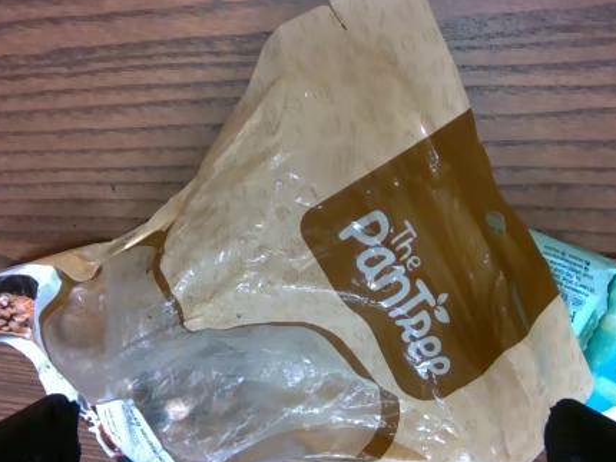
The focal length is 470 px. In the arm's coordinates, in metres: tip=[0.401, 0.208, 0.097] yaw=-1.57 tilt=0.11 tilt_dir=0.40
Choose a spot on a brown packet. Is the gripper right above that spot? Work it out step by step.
Brown packet: at (320, 318)
Going straight down, the gripper lands at: (330, 318)
Offset right in the picture ≈ -0.003 m
Offset up in the picture ≈ -0.002 m
Picture right, in the arm's axes = (cos(yaw), sin(yaw)) = (cos(-1.57), sin(-1.57)) = (0.001, -1.000)
Picture up, in the arm's axes = (-sin(yaw), cos(yaw)) = (1.000, 0.001)
Move = offset right × picture right + offset up × picture up = -0.003 × (0.001, -1.000) + (-0.002) × (1.000, 0.001) = (-0.002, 0.003) m
Goal = tip + move = (0.401, 0.208) + (-0.002, 0.003) = (0.399, 0.211) m
Length of the move = √((-0.002)² + 0.003²) = 0.004 m
Lined up (within 0.02 m)? 0.004 < 0.02, so yes
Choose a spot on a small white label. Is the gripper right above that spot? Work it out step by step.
Small white label: at (125, 425)
Going straight down, the gripper lands at: (330, 318)
Offset right in the picture ≈ -0.083 m
Offset up in the picture ≈ -0.064 m
Picture right, in the arm's axes = (cos(yaw), sin(yaw)) = (cos(-1.57), sin(-1.57)) = (0.001, -1.000)
Picture up, in the arm's axes = (-sin(yaw), cos(yaw)) = (1.000, 0.001)
Move = offset right × picture right + offset up × picture up = -0.083 × (0.001, -1.000) + (-0.064) × (1.000, 0.001) = (-0.064, 0.083) m
Goal = tip + move = (0.401, 0.208) + (-0.064, 0.083) = (0.337, 0.291) m
Length of the move = √((-0.064)² + 0.083²) = 0.105 m
Lined up (within 0.02 m)? 0.105 ≥ 0.02, so no
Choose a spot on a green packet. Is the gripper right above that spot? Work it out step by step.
Green packet: at (583, 272)
Going straight down, the gripper lands at: (330, 318)
Offset right in the picture ≈ 0.085 m
Offset up in the picture ≈ 0.006 m
Picture right, in the arm's axes = (cos(yaw), sin(yaw)) = (cos(-1.57), sin(-1.57)) = (0.001, -1.000)
Picture up, in the arm's axes = (-sin(yaw), cos(yaw)) = (1.000, 0.001)
Move = offset right × picture right + offset up × picture up = 0.085 × (0.001, -1.000) + 0.006 × (1.000, 0.001) = (0.006, -0.085) m
Goal = tip + move = (0.401, 0.208) + (0.006, -0.085) = (0.407, 0.123) m
Length of the move = √(0.006² + (-0.085)²) = 0.085 m
Lined up (within 0.02 m)? 0.085 ≥ 0.02, so no
